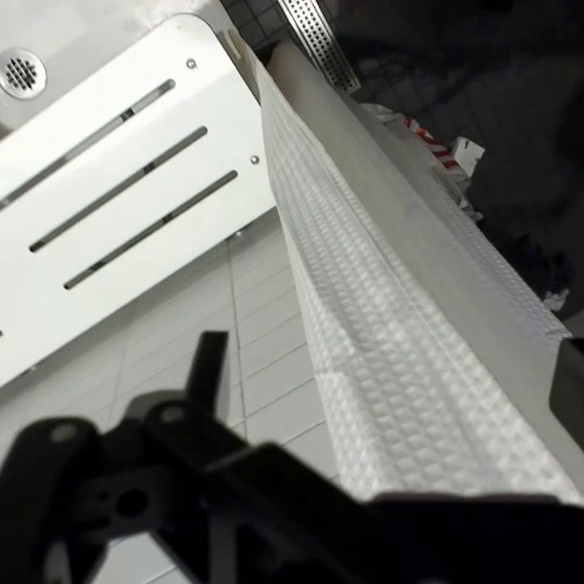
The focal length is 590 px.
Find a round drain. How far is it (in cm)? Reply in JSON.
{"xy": [21, 75], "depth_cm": 139.5}
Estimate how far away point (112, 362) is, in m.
1.060
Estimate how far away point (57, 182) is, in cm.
102.0
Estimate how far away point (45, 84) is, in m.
1.411
